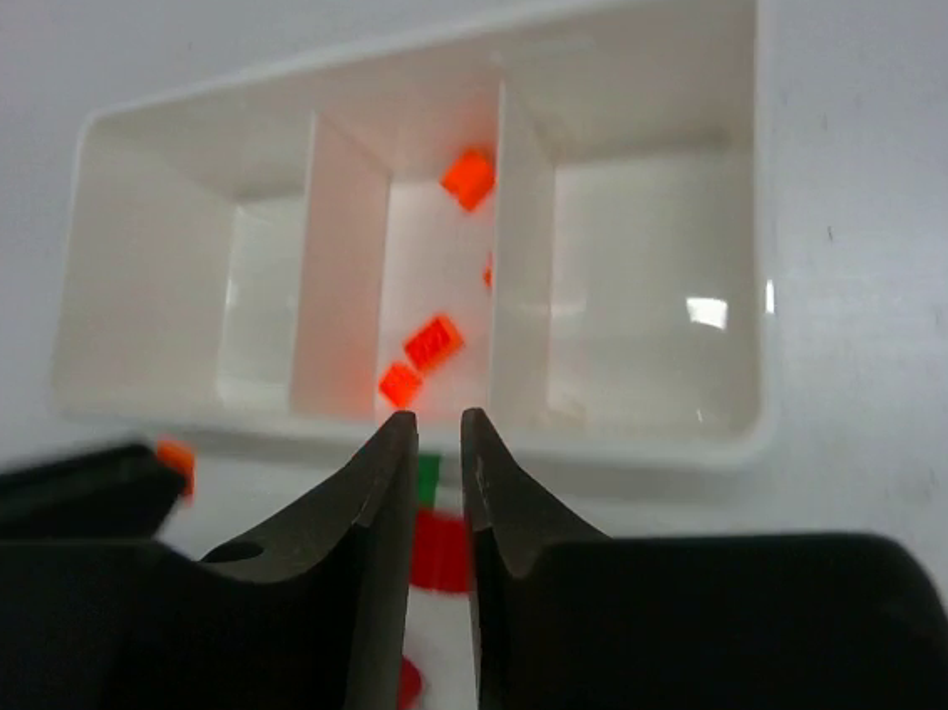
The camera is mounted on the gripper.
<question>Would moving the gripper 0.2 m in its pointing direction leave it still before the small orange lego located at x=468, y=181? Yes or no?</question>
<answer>No.</answer>
